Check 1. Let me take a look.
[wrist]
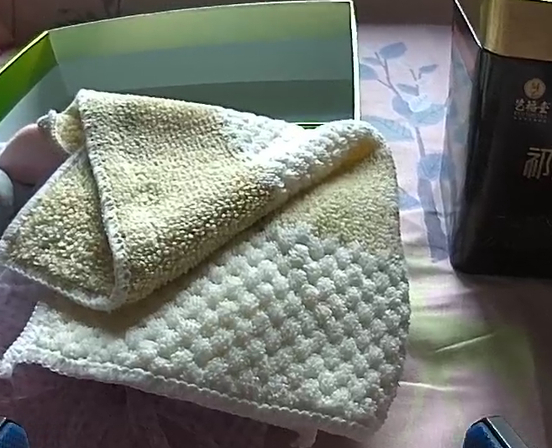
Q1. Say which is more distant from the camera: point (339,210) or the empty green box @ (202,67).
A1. the empty green box @ (202,67)

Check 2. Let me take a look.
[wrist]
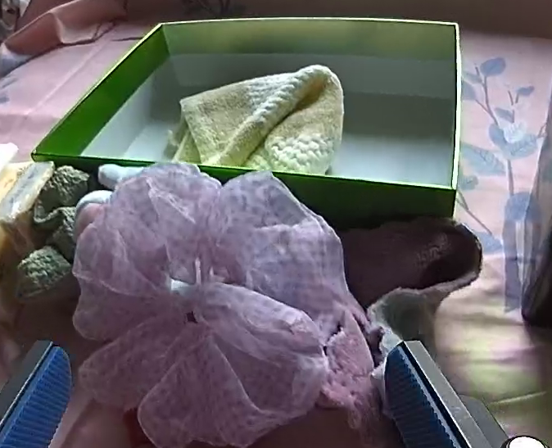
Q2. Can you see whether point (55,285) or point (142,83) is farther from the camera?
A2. point (142,83)

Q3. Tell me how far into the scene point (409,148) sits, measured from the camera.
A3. ~0.375 m

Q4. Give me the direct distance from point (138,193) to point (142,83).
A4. ~0.265 m

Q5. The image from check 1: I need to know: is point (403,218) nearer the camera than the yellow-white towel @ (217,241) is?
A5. no

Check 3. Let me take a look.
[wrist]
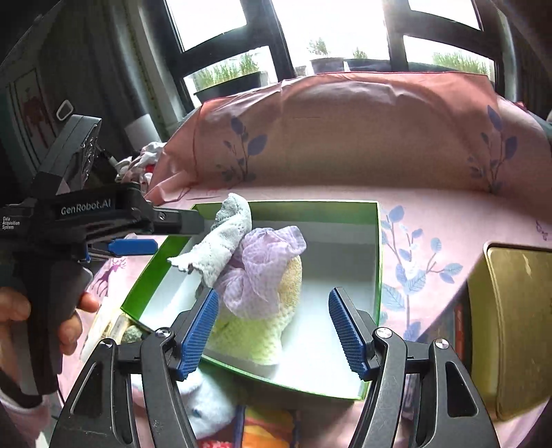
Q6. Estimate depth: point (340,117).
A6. ~0.369 m

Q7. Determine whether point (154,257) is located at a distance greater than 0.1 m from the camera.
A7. yes

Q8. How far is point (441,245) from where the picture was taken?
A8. ~0.231 m

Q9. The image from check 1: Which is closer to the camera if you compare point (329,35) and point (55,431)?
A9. point (55,431)

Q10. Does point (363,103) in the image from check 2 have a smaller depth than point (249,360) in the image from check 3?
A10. no

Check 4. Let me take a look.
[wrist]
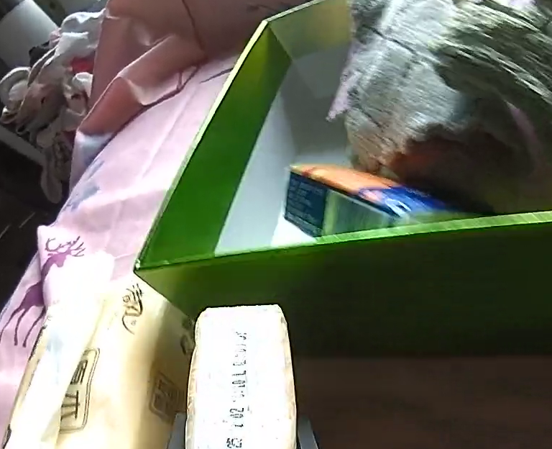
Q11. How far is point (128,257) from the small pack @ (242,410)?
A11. ~0.231 m

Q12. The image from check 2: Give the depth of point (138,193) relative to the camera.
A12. ~0.205 m

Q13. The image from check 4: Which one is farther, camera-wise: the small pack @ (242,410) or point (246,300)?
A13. point (246,300)

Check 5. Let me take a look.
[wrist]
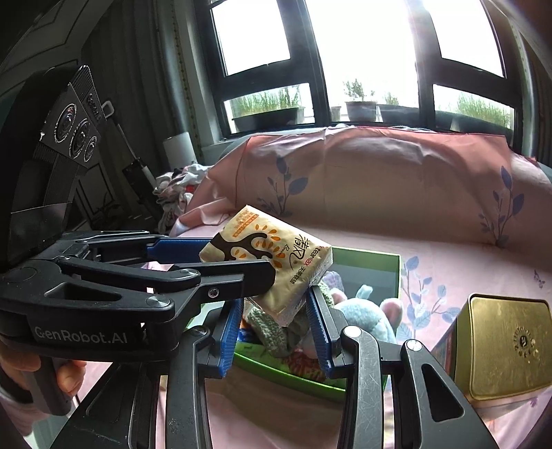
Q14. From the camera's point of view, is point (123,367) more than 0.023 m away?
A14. yes

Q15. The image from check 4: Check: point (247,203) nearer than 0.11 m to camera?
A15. no

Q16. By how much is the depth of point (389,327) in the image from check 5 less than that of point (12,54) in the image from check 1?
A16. 0.428 m

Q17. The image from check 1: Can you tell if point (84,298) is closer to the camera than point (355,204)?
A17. yes

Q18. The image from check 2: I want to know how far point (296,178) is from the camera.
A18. ~0.260 m

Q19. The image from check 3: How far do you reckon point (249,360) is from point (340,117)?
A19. ~0.441 m

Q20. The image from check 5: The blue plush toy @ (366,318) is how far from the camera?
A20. ~0.176 m

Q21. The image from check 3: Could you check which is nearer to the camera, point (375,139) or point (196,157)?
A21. point (375,139)

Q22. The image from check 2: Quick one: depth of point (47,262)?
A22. ~0.267 m

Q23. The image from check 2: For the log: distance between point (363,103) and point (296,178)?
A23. ~0.196 m

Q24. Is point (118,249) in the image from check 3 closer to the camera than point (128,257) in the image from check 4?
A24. yes

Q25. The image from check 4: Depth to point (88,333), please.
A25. ~0.169 m

